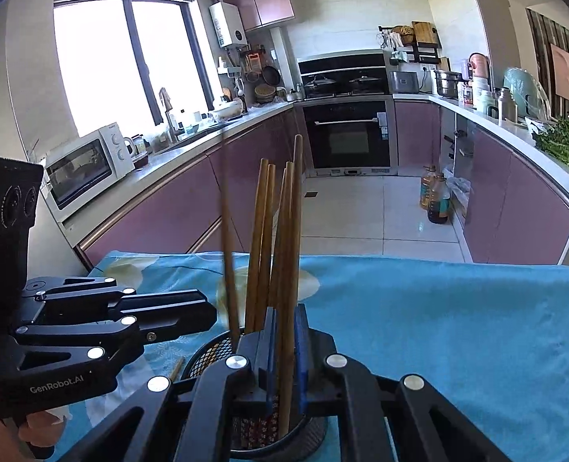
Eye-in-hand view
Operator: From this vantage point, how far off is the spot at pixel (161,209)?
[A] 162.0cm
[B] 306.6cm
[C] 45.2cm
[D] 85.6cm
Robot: D
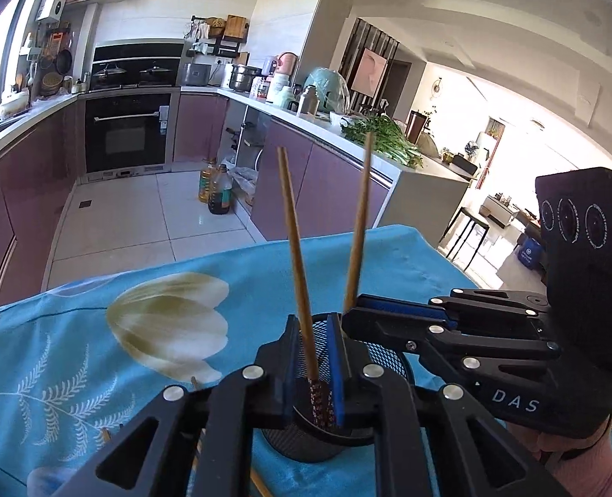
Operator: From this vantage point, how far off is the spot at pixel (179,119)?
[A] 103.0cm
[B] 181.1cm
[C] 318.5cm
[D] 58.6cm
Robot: B
